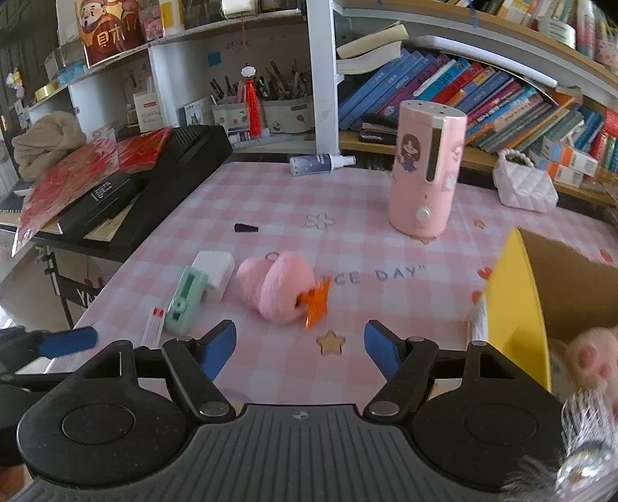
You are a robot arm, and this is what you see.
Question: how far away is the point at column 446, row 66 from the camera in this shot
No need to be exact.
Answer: 40 cm

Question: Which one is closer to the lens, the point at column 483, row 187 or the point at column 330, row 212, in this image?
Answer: The point at column 330, row 212

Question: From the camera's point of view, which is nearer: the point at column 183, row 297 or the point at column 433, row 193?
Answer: The point at column 183, row 297

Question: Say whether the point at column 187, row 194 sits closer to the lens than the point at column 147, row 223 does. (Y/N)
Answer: N

